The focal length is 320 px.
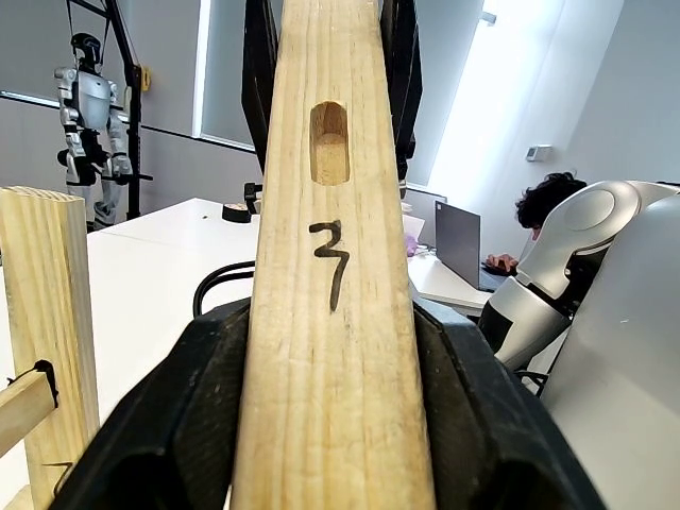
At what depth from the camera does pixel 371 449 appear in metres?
0.07

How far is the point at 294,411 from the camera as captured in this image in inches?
2.68

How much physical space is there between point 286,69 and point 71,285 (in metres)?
0.16

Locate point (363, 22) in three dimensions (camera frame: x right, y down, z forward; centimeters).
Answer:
(0.9, -9.2, 11.6)

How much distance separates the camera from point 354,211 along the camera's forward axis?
89 mm

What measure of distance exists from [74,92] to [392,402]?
2106 mm

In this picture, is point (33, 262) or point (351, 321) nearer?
point (351, 321)

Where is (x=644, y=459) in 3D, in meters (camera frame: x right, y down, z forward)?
(0.186, 0.110, 0.193)

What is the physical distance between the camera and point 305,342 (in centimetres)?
7.4

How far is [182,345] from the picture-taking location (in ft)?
0.21

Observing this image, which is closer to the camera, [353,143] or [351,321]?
[351,321]

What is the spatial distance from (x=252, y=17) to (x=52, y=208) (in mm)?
139

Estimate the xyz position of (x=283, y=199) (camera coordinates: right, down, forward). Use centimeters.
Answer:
(-1.6, -2.2, 9.1)

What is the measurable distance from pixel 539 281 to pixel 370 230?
30.6 cm

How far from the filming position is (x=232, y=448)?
0.224 feet

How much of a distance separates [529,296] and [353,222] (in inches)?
12.05

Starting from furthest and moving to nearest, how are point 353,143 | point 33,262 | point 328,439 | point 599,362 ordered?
1. point 599,362
2. point 33,262
3. point 353,143
4. point 328,439

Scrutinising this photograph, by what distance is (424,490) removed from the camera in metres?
0.06

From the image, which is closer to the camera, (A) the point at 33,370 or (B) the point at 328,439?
(B) the point at 328,439

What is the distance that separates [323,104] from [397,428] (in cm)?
9.6

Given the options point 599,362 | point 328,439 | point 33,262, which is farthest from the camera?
point 599,362

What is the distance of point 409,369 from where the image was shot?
72 mm

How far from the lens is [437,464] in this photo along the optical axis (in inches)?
2.51
